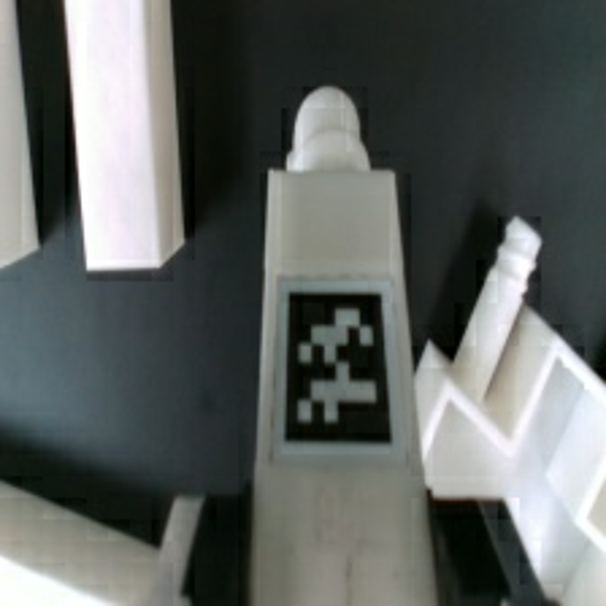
The distance between the lens and pixel (547, 331) is 174 mm.
The distance separating pixel (558, 247) and pixel (547, 331) is roughly 32 mm.
From the look of it, pixel (558, 247) is 193 mm from the camera.
